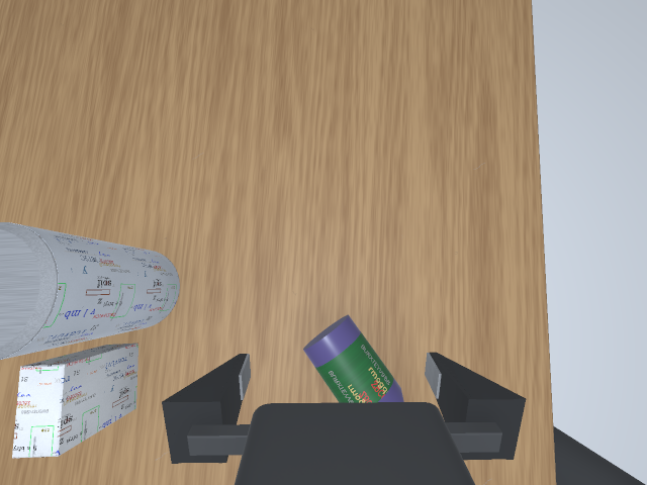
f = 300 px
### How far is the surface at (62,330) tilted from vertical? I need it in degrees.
0°

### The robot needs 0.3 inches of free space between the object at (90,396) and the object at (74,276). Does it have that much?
yes

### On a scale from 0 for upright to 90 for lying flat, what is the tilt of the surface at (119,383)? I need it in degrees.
0°

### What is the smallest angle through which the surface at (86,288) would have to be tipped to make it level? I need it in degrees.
90°

